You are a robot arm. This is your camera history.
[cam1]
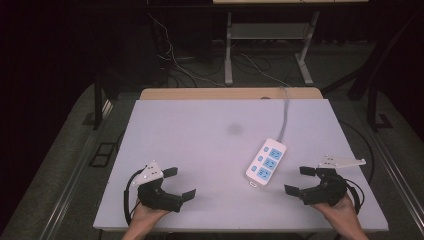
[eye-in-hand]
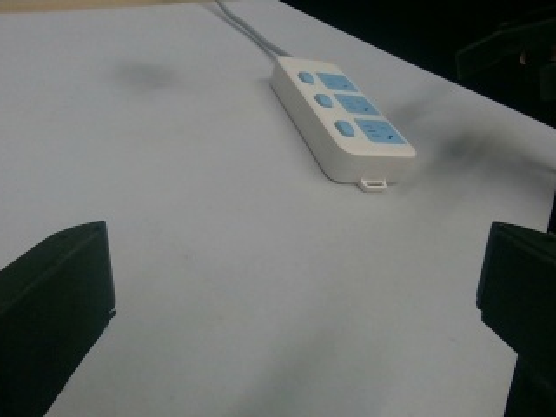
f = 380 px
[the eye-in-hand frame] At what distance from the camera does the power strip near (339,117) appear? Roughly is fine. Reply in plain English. In camera coordinates, the power strip near (339,117) has a depth of 311 millimeters.
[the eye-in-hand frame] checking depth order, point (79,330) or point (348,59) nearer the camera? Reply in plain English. Of point (79,330) and point (348,59), nearest the camera position is point (79,330).
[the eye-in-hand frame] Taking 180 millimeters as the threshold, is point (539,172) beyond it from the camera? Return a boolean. true
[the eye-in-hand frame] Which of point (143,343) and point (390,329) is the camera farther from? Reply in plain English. Seen from the camera, of point (143,343) and point (390,329) the further one is point (390,329).
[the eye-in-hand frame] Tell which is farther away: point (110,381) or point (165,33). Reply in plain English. Looking at point (110,381) and point (165,33), the one further back is point (165,33).
